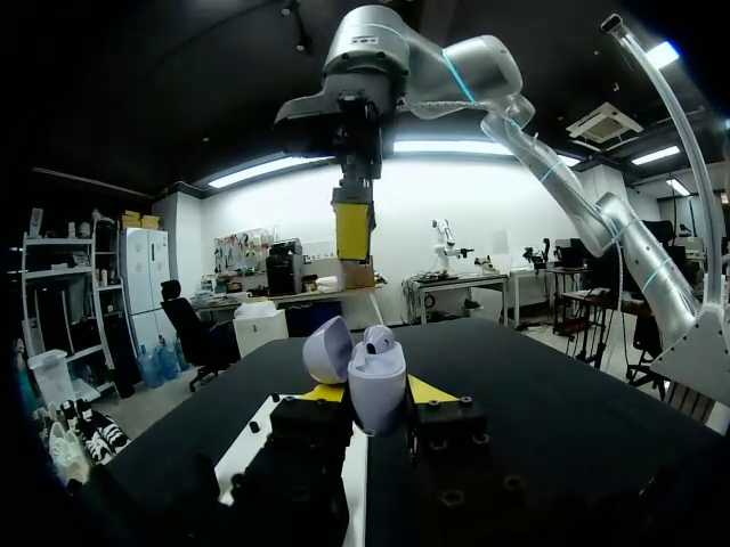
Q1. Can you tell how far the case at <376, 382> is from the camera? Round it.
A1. 0.1 m.

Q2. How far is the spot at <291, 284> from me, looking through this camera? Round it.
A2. 2.6 m.

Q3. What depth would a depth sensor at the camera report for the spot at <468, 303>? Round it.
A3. 3.0 m.

